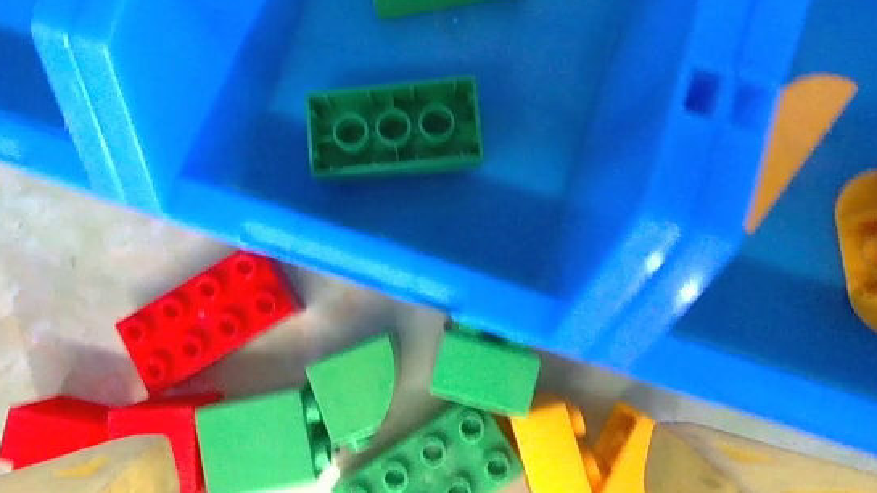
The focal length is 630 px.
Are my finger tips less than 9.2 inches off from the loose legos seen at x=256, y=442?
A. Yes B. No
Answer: A.
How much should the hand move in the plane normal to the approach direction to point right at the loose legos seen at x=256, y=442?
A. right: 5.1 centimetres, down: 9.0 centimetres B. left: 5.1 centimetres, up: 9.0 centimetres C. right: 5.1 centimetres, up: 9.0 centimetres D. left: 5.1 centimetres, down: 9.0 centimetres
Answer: D.
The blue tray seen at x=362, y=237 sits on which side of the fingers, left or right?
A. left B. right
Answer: A.
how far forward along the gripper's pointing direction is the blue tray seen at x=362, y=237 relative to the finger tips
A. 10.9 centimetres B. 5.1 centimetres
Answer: A.
